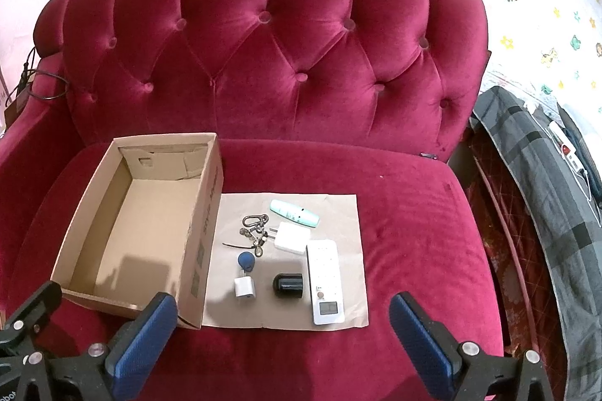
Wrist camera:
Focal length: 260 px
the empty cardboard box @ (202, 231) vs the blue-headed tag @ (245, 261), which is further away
blue-headed tag
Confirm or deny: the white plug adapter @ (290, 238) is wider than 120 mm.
no
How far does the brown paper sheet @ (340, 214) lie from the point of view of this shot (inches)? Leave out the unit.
18.2
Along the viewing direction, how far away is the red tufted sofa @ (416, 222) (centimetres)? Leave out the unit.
47.0
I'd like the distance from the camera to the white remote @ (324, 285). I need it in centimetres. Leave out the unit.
37.9
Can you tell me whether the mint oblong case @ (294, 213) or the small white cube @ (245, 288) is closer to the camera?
small white cube
